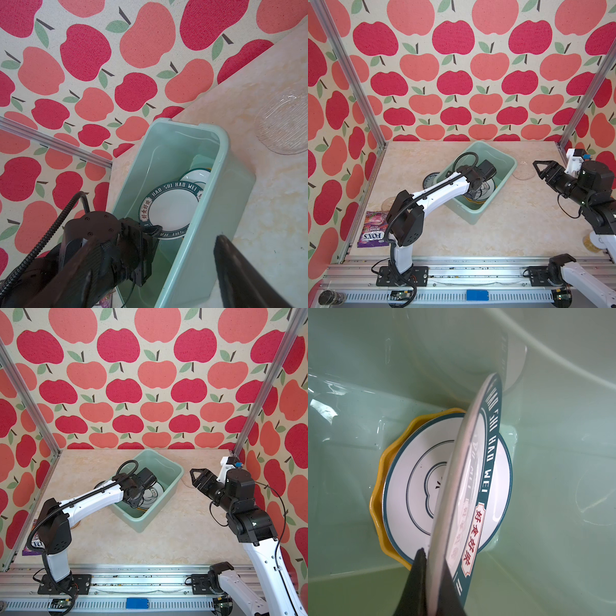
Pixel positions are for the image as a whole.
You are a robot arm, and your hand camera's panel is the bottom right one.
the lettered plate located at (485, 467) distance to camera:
17.6 centimeters
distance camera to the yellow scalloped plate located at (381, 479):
16.0 centimeters
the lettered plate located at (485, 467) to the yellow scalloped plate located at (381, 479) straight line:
10.3 centimeters
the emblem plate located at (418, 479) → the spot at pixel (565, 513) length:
19.6 centimeters
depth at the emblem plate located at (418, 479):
18.3 centimeters
